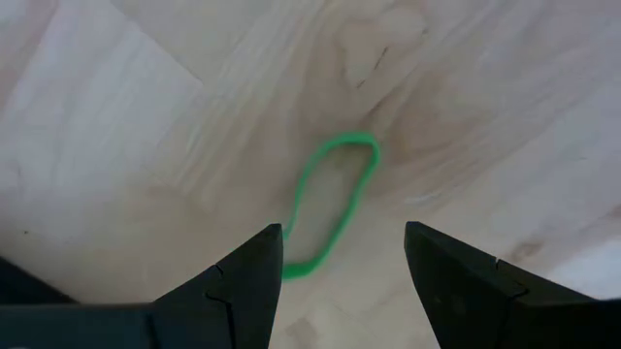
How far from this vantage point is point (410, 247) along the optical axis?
101 millimetres

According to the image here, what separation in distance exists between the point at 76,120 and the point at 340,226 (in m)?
0.10

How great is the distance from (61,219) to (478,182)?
0.17 meters

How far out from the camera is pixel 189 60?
0.339 feet

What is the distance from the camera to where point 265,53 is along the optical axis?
10.2 cm

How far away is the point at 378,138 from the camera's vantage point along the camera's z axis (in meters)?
0.11

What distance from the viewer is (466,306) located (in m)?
0.07

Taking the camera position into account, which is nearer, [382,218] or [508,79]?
[508,79]

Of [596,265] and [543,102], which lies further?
[596,265]

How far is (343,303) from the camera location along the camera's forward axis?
14.4cm

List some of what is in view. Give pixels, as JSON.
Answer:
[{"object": "green rubber band", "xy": [330, 198]}]

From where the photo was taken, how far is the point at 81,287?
0.14 meters

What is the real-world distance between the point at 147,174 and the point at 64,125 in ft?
0.11

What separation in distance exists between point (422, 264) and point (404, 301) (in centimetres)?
6.1

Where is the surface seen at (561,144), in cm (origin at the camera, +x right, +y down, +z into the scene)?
(9.1, -1.2, 11.3)

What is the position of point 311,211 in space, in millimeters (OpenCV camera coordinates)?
(0, 14, 125)

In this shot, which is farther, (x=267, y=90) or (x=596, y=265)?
(x=596, y=265)

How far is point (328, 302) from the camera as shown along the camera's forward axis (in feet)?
0.47
